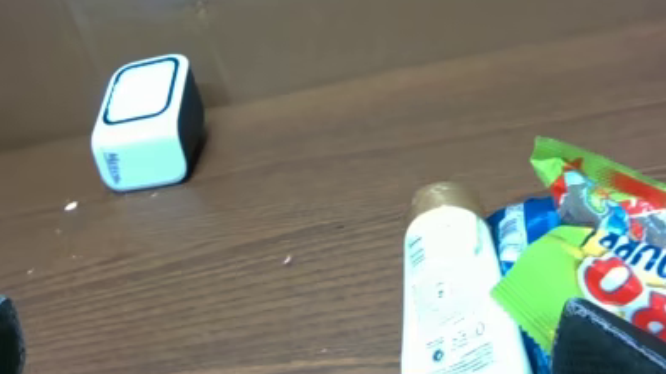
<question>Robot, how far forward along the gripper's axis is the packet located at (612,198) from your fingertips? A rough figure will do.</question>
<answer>Around 16cm</answer>
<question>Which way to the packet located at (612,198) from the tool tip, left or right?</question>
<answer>Right</answer>
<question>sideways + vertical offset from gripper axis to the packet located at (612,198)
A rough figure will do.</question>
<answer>16cm to the right, then 8cm down</answer>
